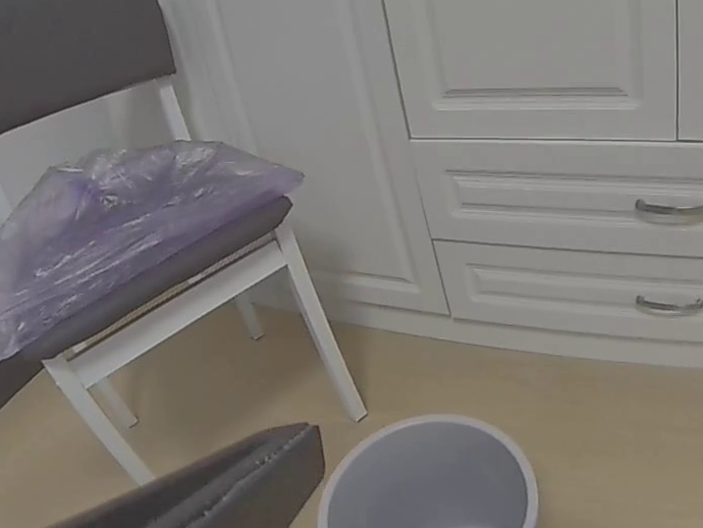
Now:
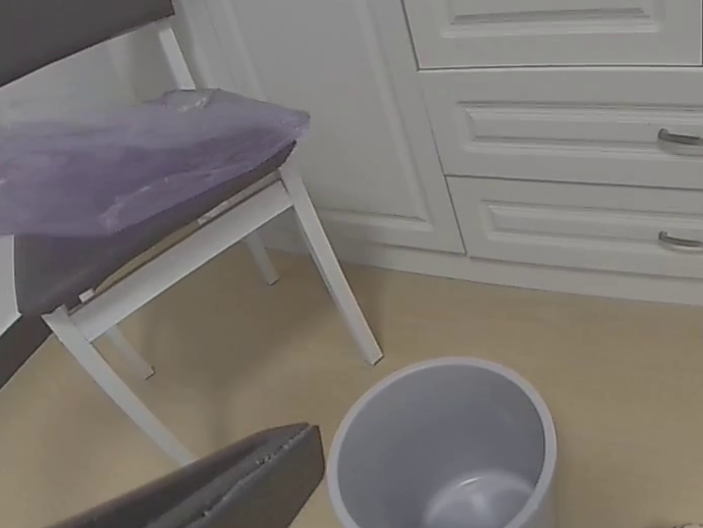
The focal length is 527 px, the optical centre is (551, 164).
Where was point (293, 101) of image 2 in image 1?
[288, 160]
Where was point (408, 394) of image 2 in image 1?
[394, 450]
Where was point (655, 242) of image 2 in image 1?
[633, 305]
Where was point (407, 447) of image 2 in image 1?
[392, 501]
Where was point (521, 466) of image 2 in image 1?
[502, 521]
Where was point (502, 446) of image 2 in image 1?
[484, 502]
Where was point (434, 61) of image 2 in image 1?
[425, 131]
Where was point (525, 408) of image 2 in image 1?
[507, 464]
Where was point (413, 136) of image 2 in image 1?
[402, 200]
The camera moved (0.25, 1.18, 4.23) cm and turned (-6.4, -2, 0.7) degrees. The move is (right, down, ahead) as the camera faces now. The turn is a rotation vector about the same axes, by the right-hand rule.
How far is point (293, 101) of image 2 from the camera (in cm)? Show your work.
Same point in image 1: (288, 160)
Lens distortion: too large to triangulate
Depth by eye ≈ 85.7 cm
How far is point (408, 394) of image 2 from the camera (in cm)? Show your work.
Same point in image 1: (394, 450)
Lens distortion: too large to triangulate
Depth by eye ≈ 55.4 cm
